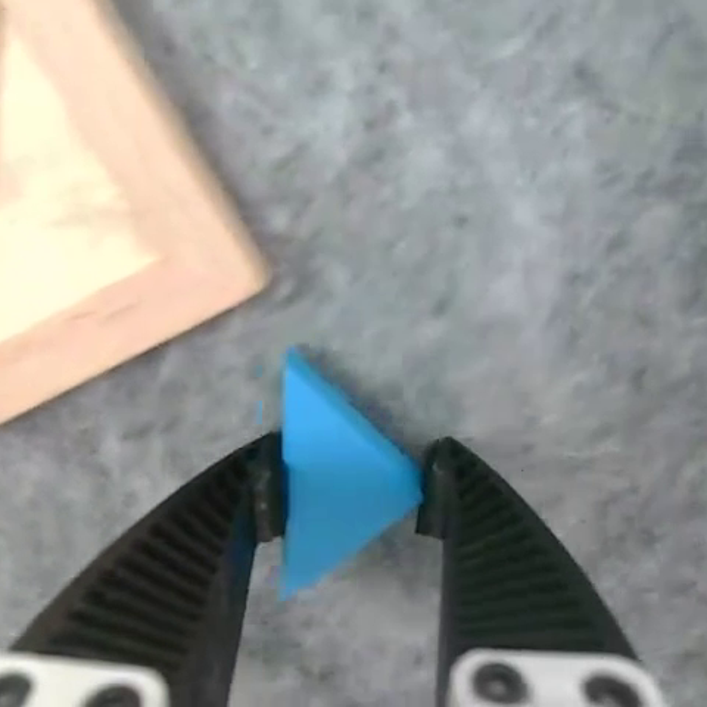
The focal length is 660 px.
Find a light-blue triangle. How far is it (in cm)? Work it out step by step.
Pixel: (330, 469)
Endpoints: (285, 473), (420, 475)
Apparent size = sqrt((420 - 285)^2 + (475 - 473)^2) = 135 px
Actual size: about 2.3 cm
Distance = focal length * actual size / apparent size = 660 * 2.3 / 135 = 11.2 cm
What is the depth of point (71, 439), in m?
0.117
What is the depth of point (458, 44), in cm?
9.1
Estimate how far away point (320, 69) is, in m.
0.092
